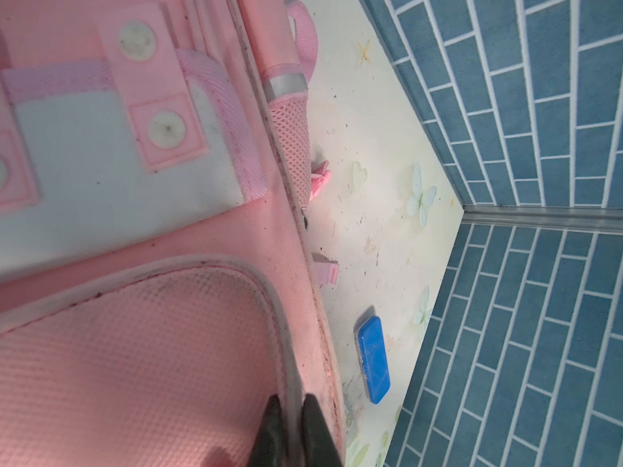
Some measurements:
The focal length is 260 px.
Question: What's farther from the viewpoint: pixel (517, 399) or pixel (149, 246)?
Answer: Pixel (517, 399)

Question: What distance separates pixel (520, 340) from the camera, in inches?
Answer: 21.6 inches

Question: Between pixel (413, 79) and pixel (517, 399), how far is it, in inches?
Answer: 22.7 inches

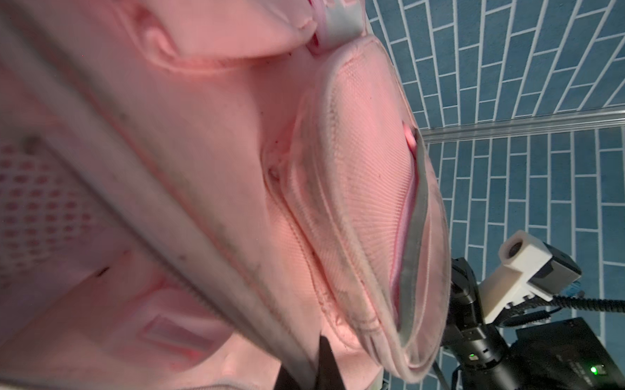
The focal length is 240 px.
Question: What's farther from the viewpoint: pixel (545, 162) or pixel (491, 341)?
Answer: Pixel (545, 162)

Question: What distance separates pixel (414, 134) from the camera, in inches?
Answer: 8.9 inches

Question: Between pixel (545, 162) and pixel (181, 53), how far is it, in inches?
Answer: 34.3 inches

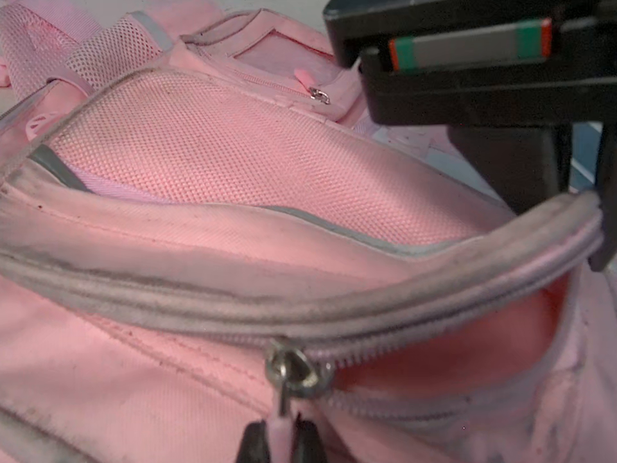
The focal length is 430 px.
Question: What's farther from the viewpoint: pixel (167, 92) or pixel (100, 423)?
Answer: Pixel (167, 92)

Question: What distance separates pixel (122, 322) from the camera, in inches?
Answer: 4.5 inches

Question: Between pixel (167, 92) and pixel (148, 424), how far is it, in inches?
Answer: 5.7 inches

